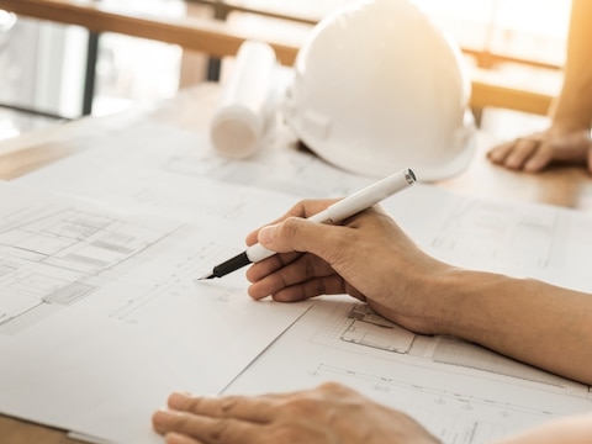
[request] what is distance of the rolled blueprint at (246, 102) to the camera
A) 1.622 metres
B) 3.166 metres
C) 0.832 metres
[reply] A) 1.622 metres
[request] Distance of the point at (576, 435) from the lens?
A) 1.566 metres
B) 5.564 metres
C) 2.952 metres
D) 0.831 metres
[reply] D) 0.831 metres
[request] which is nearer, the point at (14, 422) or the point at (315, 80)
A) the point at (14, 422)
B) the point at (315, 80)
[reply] A) the point at (14, 422)
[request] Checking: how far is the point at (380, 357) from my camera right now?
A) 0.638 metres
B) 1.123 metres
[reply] B) 1.123 metres
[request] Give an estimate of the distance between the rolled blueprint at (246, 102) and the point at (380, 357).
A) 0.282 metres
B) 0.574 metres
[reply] B) 0.574 metres
